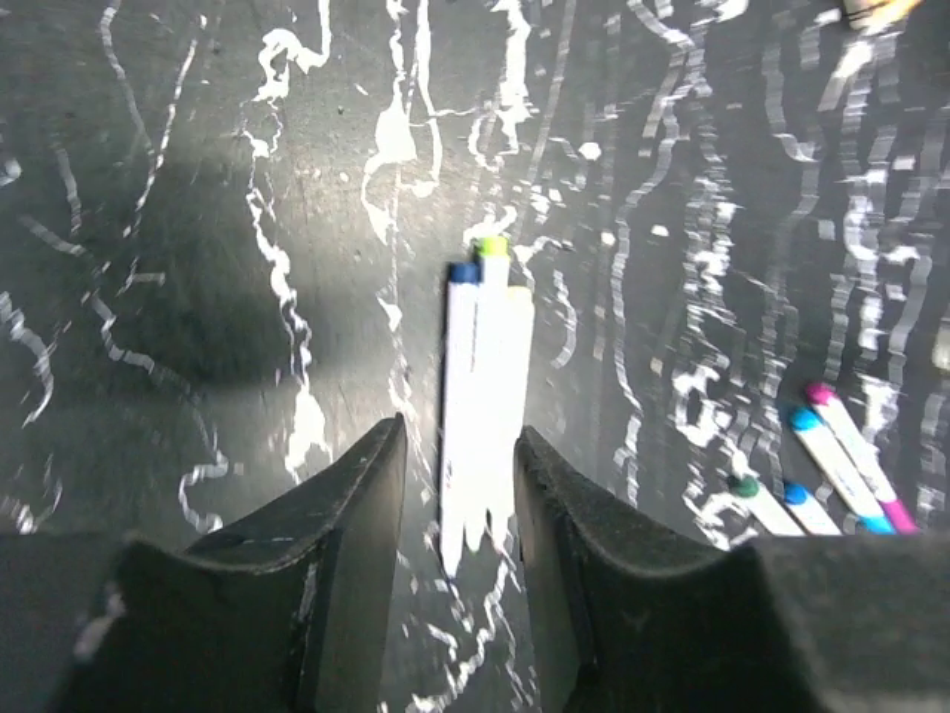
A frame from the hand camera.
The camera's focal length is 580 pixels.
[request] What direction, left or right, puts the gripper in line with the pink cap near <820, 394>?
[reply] right
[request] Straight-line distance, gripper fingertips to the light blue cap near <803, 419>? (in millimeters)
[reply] 237 millimeters
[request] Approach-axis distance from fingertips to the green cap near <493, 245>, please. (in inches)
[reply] 3.6 inches
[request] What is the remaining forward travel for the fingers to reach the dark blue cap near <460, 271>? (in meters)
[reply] 0.083 meters
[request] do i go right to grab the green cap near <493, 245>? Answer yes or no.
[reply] yes
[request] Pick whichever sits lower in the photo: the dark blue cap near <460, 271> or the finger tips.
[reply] the finger tips
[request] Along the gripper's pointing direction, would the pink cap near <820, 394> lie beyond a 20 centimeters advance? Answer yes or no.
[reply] no
